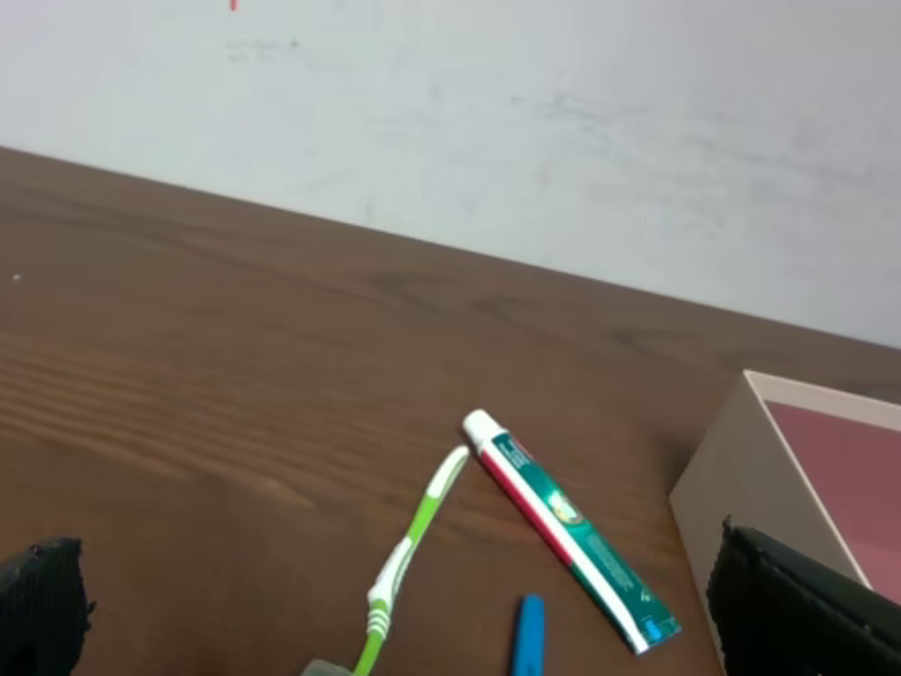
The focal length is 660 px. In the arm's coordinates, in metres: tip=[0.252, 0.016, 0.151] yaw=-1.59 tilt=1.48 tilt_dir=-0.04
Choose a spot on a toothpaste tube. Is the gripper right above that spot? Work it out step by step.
Toothpaste tube: pixel (632, 605)
Going straight down, the gripper lands: below the image
Offset right in the image ≈ 0.147 m
Offset up in the image ≈ 0.123 m
Image right, in the arm's axes = (cos(yaw), sin(yaw)) = (cos(-1.59), sin(-1.59)) = (-0.019, -1.000)
Image up, in the arm's axes = (-sin(yaw), cos(yaw)) = (1.000, -0.019)
Move = offset right * image right + offset up * image up = 0.147 * (-0.019, -1.000) + 0.123 * (1.000, -0.019) = (0.120, -0.149) m
Target = tip + move = (0.252, 0.016) + (0.120, -0.149) = (0.372, -0.133) m
Distance to move = sqrt(0.120^2 + (-0.149)^2) = 0.191 m
Lined up (within 0.02 m)? 0.191 >= 0.02, so no
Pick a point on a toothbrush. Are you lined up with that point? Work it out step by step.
Toothbrush: pixel (384, 593)
Going straight down, the gripper lands: below the image
Offset right in the image ≈ 0.034 m
Offset up in the image ≈ 0.116 m
Image right, in the arm's axes = (cos(yaw), sin(yaw)) = (cos(-1.59), sin(-1.59)) = (-0.019, -1.000)
Image up, in the arm's axes = (-sin(yaw), cos(yaw)) = (1.000, -0.019)
Move = offset right * image right + offset up * image up = 0.034 * (-0.019, -1.000) + 0.116 * (1.000, -0.019) = (0.115, -0.036) m
Target = tip + move = (0.252, 0.016) + (0.115, -0.036) = (0.367, -0.020) m
Distance to move = sqrt(0.115^2 + (-0.036)^2) = 0.121 m
Lined up (within 0.02 m)? 0.121 >= 0.02, so no
